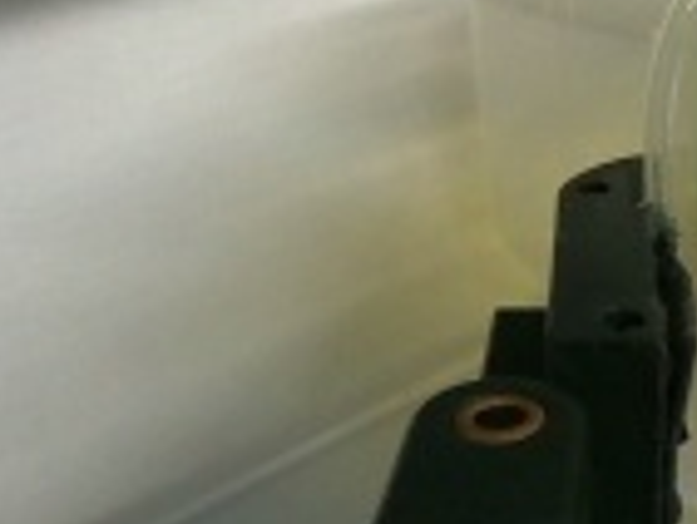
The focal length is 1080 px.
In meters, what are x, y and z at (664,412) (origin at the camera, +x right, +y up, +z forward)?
(0.023, -0.011, 0.077)

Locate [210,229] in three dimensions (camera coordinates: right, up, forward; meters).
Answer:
(-0.018, 0.005, 0.162)

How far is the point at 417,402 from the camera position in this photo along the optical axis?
164mm

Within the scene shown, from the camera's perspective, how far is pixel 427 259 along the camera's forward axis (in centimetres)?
16.4

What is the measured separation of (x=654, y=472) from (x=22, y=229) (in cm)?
10.6

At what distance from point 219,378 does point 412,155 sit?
4.7 cm

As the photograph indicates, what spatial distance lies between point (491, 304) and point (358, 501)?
3.4cm

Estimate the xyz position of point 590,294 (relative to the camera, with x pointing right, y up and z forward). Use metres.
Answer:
(0.019, -0.003, 0.083)

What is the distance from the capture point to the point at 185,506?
5.78 inches

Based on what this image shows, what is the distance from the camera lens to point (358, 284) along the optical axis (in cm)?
16.0

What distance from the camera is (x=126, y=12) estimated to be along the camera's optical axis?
0.180 m

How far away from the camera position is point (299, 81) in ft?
0.583

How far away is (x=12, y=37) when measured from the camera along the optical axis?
17.4cm

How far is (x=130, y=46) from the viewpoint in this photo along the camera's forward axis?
17.6cm

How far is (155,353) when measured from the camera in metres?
0.151

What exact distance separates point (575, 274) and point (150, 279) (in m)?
0.083

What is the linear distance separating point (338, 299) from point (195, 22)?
5.4 cm
